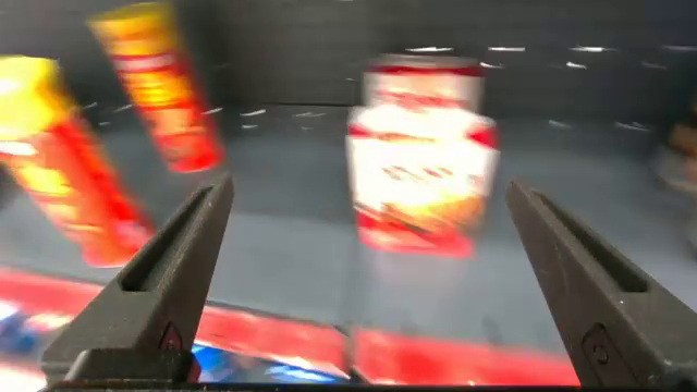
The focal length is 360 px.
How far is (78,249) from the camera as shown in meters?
0.391

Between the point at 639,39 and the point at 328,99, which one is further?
the point at 328,99

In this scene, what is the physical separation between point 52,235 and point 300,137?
31.8cm

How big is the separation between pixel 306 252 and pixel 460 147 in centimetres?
18.3

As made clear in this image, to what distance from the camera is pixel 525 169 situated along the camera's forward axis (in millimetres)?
432

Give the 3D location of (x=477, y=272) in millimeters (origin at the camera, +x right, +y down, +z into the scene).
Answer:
(118, 72, 329)

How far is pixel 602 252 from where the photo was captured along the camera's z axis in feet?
0.280

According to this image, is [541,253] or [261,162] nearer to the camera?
[541,253]

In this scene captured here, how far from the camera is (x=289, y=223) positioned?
393 mm

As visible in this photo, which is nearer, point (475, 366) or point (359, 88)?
point (475, 366)

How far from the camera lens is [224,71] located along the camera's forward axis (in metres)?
0.488

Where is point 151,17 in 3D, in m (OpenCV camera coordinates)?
(-0.202, -0.181, 0.365)

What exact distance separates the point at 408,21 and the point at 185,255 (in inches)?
14.82

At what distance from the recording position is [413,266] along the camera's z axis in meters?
0.339

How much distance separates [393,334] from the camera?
291 mm

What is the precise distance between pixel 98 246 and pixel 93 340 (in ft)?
1.152

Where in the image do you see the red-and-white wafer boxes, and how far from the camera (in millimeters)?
[423, 164], 281 millimeters

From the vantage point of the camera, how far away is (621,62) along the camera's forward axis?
0.367m
